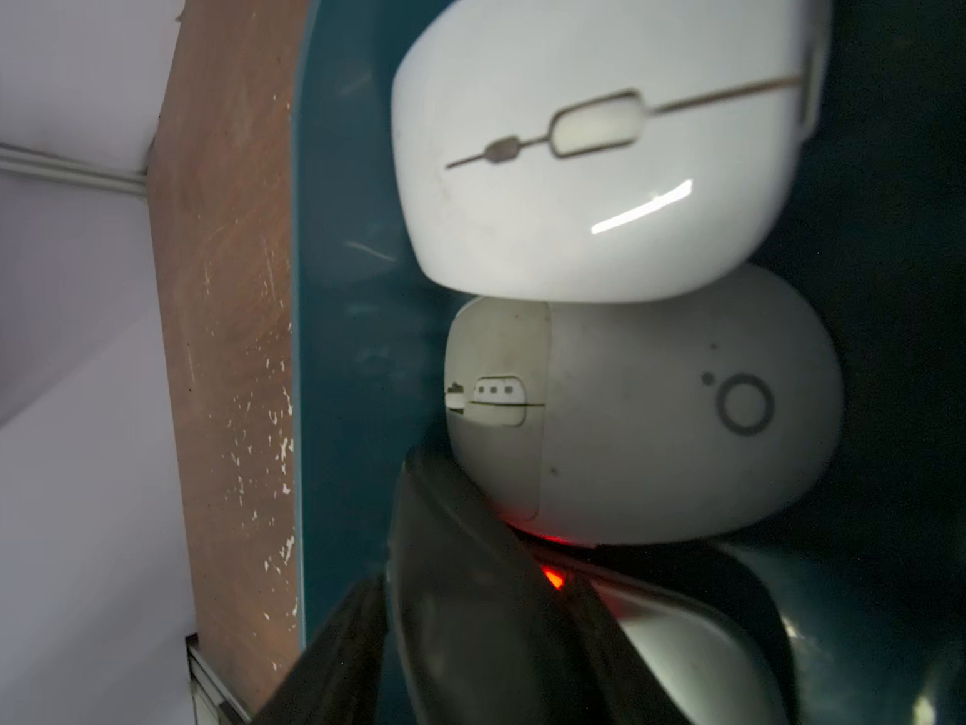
side shift to align with the smooth white mouse at pixel (639, 423) (inches; use signs: + is left):
-1.4
TCP approach distance the smooth white mouse at pixel (639, 423) (inches):
0.3
Image up/down needed from the gripper's centerline for the smooth white mouse at pixel (639, 423):
up
